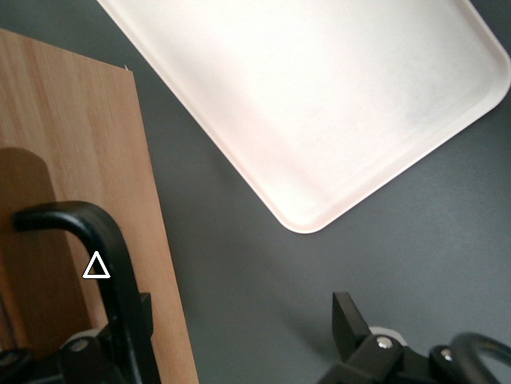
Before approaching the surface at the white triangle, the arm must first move 5 centimetres left and 3 centimetres up.
